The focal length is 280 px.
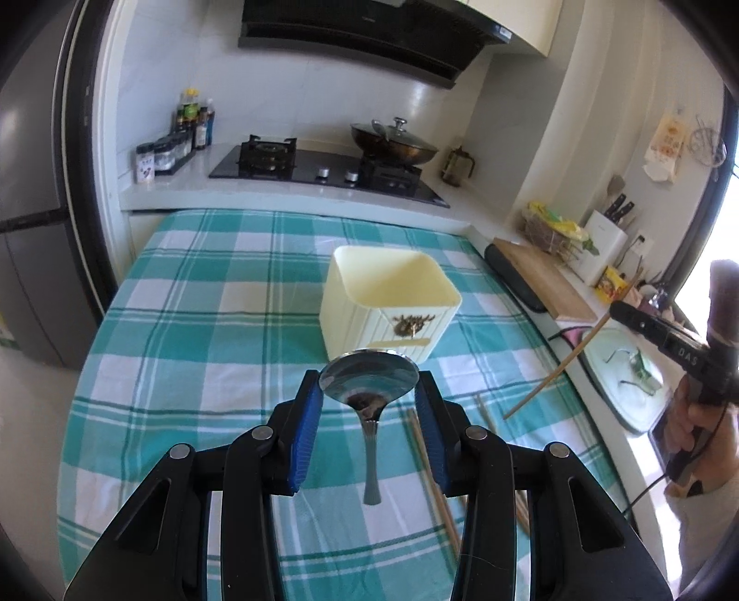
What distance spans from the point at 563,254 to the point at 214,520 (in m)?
1.162

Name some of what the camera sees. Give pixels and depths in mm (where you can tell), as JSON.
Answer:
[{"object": "cream square utensil holder", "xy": [388, 300]}, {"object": "teal checked cloth", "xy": [208, 333], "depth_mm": 371}, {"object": "steel spoon", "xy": [370, 383], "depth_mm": 122}]

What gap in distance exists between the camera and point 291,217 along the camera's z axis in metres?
0.667

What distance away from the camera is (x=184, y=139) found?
0.677 m

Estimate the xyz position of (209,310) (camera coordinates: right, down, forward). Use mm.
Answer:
(-248, 8, 402)

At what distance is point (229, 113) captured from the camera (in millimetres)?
871

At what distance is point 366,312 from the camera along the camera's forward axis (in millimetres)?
316

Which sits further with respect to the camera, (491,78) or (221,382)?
(491,78)

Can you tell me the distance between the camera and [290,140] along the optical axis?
0.873m

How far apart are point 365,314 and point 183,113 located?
1036 millimetres

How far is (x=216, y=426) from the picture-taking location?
0.911 ft

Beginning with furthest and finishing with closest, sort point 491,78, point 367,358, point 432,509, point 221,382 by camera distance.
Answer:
point 491,78 → point 221,382 → point 432,509 → point 367,358

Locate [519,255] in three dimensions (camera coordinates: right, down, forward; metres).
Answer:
(0.422, -0.139, 0.700)

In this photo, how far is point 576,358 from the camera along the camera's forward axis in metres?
0.457

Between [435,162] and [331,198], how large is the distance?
2.652ft

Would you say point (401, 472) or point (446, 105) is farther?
point (446, 105)

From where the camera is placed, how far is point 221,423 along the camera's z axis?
284 mm

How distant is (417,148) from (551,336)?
0.681 m
